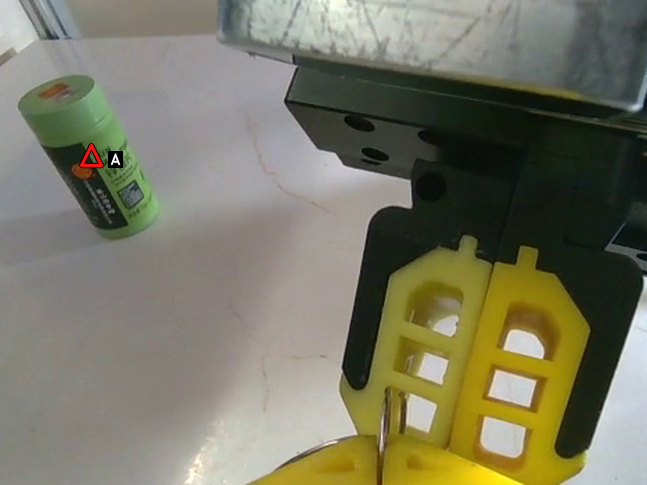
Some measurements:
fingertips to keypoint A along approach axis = 280 millimeters
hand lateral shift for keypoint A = Left: 187 millimeters
